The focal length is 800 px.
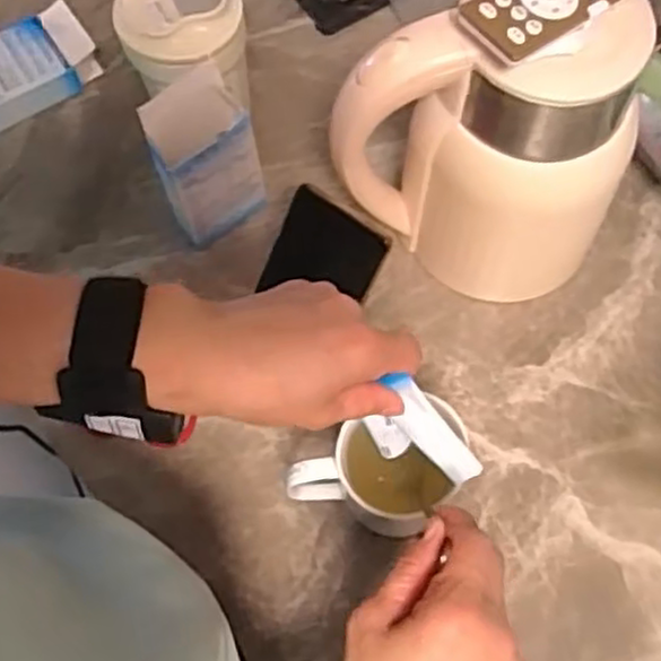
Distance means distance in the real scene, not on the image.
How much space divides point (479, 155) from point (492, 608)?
29.8 centimetres

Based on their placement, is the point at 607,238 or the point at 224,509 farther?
the point at 607,238

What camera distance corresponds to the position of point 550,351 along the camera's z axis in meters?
0.609

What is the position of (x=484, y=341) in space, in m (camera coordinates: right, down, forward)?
(0.119, 0.009, 0.618)

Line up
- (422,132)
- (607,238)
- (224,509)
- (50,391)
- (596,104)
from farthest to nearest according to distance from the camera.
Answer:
(607,238), (224,509), (422,132), (596,104), (50,391)

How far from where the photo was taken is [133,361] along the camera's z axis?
342 mm

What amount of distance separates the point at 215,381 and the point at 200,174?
26.0 centimetres

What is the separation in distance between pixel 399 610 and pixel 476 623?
3.7 centimetres

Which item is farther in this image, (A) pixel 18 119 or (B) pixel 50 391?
(A) pixel 18 119

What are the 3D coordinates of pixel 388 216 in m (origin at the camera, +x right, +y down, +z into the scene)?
(0.042, -0.083, 0.588)

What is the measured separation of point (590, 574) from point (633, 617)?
3.8 cm

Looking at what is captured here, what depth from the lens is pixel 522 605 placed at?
54.0 centimetres

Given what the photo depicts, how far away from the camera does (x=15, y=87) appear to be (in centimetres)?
68.2

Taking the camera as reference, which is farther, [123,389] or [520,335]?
[520,335]

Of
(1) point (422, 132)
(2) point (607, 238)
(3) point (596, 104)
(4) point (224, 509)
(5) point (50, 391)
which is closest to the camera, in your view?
(5) point (50, 391)

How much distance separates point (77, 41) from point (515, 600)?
1.852 ft

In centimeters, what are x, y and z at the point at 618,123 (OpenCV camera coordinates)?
(17.8, -12.8, 49.5)

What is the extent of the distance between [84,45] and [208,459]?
0.367 m

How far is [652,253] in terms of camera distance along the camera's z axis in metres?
0.639

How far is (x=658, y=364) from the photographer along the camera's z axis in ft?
1.978

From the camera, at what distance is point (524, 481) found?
0.572 meters

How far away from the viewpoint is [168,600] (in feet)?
1.186

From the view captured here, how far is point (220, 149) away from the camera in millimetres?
569
